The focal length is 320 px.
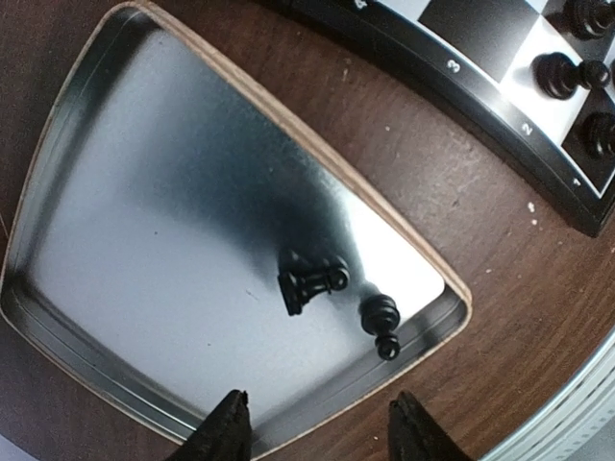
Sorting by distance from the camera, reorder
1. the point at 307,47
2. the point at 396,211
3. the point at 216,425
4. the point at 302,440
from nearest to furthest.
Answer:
the point at 216,425 < the point at 307,47 < the point at 396,211 < the point at 302,440

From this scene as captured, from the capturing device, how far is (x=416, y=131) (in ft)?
0.331

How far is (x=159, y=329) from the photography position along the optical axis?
0.133 meters

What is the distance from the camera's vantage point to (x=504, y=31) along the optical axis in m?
0.072

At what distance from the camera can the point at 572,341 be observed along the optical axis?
0.142 metres

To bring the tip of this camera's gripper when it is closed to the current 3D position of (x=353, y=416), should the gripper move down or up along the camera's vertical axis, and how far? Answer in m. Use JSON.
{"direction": "down", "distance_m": 0.043}

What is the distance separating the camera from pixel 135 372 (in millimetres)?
145

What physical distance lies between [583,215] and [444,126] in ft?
0.218

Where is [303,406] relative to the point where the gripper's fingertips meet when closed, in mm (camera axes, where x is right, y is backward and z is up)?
(-8, -55, -31)

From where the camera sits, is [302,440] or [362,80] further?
[302,440]

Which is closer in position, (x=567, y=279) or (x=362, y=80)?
(x=362, y=80)

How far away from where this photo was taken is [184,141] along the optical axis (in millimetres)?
101

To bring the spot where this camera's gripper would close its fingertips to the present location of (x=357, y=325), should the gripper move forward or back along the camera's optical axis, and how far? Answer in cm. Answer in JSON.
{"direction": "forward", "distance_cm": 3.7}

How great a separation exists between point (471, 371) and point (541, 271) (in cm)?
6.2

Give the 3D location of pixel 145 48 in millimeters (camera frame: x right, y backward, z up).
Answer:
(-58, -86, 65)

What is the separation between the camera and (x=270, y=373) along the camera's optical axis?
0.141 metres

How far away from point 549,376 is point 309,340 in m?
0.154

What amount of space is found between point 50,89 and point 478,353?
0.742 feet

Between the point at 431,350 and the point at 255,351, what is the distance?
7.5cm

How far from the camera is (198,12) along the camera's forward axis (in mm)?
84

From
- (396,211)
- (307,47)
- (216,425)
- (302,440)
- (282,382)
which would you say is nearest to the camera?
(216,425)

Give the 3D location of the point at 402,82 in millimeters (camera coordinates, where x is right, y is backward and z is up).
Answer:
(28, -93, 50)

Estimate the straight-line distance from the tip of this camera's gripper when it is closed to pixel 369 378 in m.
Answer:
0.045

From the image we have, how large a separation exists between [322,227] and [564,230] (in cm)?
10.8

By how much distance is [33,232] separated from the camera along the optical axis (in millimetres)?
111

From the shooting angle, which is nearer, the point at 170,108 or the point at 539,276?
the point at 170,108

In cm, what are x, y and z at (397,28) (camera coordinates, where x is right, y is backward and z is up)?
(2.2, -7.4, 5.8)
